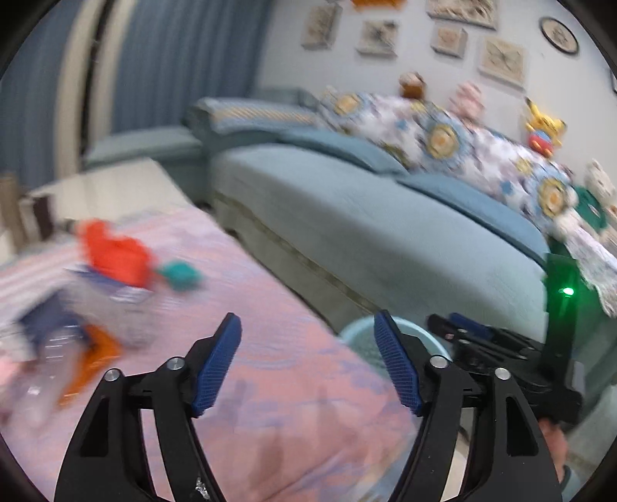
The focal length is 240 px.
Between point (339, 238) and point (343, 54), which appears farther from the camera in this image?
point (343, 54)

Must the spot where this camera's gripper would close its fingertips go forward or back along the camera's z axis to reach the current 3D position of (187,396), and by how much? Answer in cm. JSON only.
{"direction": "back", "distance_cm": 7.1}

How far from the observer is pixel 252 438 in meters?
0.15

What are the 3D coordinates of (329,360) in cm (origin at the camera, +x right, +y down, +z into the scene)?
(2.2, 11.0, 23.2)

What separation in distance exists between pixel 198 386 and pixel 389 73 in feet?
5.58

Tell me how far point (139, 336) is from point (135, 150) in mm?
1160

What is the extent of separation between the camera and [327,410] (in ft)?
0.60

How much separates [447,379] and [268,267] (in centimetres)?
88.6

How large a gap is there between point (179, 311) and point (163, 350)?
5.8 cm

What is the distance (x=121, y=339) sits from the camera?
189 mm

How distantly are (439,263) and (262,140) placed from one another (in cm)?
104.0

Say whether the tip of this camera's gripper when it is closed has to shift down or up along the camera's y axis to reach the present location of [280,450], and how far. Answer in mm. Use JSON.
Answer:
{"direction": "down", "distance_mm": 124}

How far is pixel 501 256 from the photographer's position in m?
0.49

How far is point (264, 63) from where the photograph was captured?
6.056 feet

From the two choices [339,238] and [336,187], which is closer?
[339,238]

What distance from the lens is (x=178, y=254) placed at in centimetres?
32.9

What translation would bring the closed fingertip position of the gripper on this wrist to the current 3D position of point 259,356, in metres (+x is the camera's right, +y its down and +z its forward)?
(-0.050, 0.067, 0.091)

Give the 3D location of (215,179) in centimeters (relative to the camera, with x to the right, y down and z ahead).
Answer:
(-46.9, -38.4, 108.6)

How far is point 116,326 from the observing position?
0.591 feet

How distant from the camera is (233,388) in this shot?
0.612 ft

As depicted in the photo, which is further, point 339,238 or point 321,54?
point 321,54

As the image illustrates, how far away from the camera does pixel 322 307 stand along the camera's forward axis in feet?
2.47

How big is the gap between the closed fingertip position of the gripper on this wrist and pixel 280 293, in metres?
0.18

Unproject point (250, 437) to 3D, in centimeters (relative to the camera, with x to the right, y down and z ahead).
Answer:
(-4.8, 15.1, 15.1)

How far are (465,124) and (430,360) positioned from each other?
3.745ft

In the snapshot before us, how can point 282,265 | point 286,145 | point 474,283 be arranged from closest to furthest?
point 474,283 → point 282,265 → point 286,145

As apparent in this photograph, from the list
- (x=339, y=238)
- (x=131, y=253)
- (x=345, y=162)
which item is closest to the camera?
(x=131, y=253)
